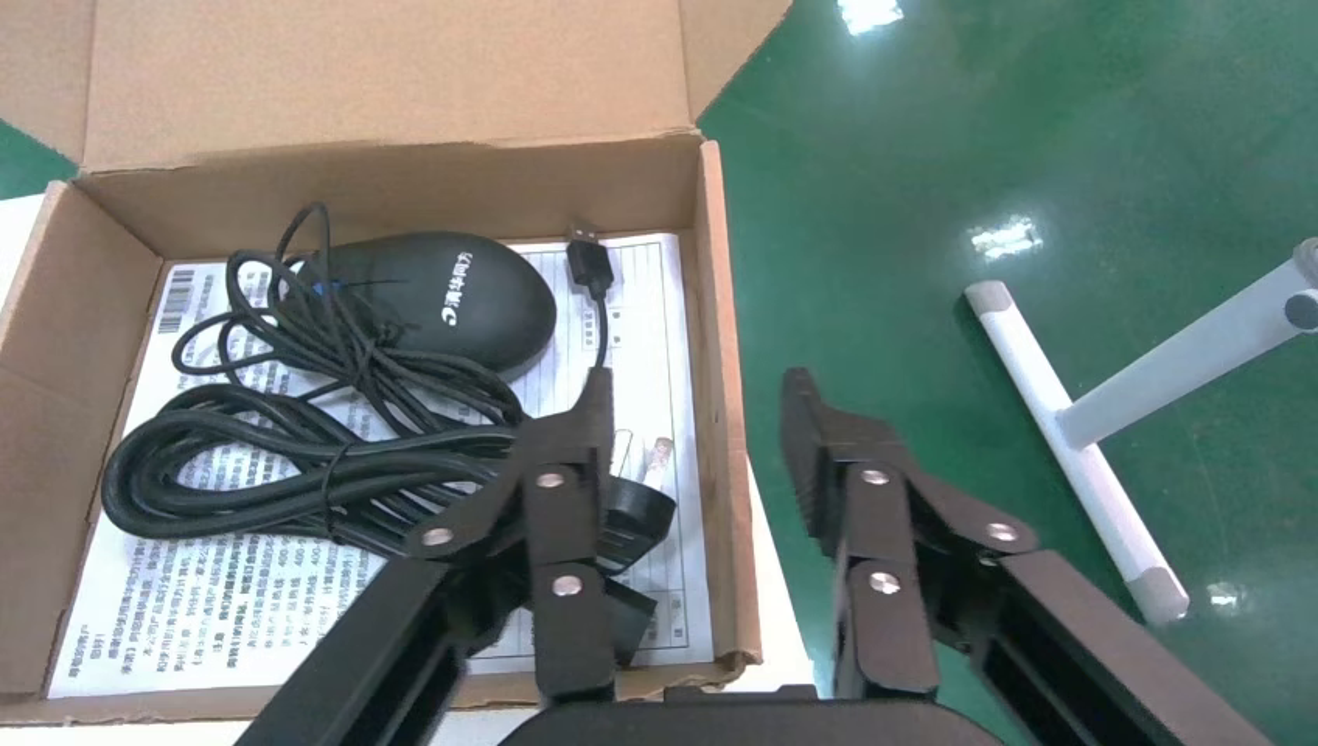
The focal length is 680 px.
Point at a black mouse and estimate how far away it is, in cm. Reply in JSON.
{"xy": [442, 280], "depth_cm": 23.4}
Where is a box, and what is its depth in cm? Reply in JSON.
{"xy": [487, 117], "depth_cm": 22.6}
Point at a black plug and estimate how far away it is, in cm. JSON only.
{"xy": [588, 255], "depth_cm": 25.3}
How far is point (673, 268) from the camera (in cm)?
26.8
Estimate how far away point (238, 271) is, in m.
0.249
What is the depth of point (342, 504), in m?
0.205
